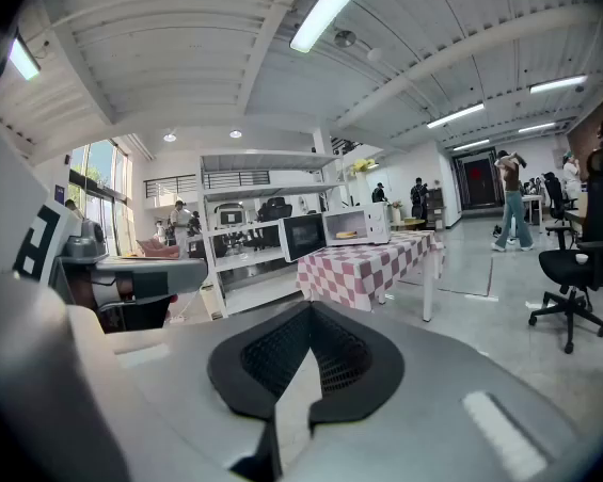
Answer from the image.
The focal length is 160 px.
additional distance point (456, 182) beyond point (286, 129)	1.7 metres
additional distance point (383, 122) beyond point (351, 264)	2.0 metres
additional distance point (254, 139) beyond point (310, 162)	1.0 metres
depth at point (257, 188)	1.7 metres
3D dist point (254, 139) to point (310, 162)	2.0 metres
